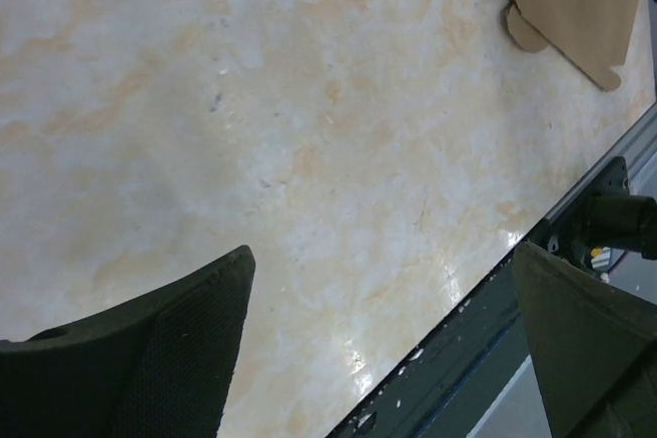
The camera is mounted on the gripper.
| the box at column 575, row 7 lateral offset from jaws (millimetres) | right: 194 |
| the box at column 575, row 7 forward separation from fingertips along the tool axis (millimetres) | 352 |
